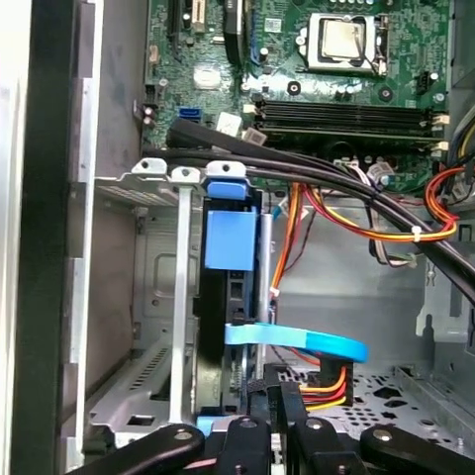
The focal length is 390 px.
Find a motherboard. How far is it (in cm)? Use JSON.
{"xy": [332, 79], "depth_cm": 31.5}
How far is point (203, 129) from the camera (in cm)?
25.0
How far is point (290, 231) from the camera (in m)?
0.25
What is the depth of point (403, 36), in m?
0.32
